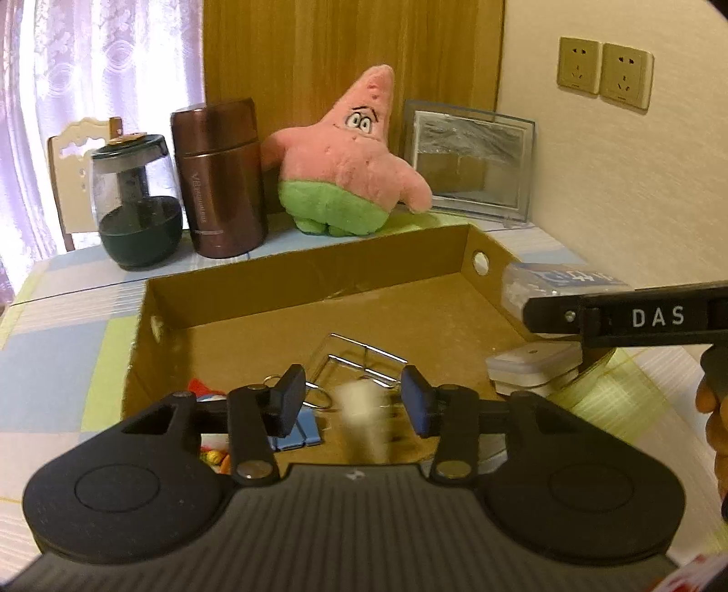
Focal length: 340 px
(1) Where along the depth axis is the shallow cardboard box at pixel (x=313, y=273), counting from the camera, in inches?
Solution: ~13 in
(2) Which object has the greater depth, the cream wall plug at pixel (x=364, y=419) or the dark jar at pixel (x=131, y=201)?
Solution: the dark jar
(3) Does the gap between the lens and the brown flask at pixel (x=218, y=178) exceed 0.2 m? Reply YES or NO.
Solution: YES
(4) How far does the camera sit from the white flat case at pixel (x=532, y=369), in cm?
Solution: ~20 cm
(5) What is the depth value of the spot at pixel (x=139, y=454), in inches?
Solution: ~2 in
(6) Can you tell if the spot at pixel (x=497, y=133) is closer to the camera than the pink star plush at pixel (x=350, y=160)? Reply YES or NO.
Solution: NO
